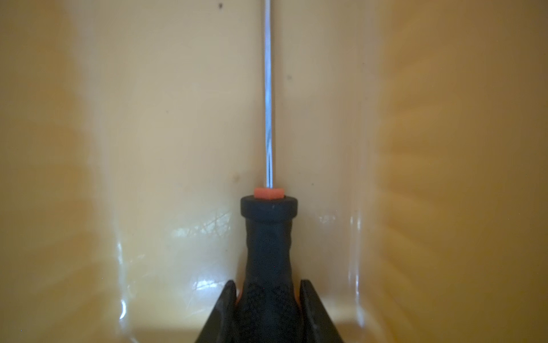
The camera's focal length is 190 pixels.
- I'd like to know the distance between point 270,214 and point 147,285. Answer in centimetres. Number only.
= 8.8
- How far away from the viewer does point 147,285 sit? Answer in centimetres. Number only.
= 11.0
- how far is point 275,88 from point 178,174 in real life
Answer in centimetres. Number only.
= 6.5
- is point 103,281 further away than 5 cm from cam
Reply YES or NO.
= YES
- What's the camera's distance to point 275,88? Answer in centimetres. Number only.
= 9.5
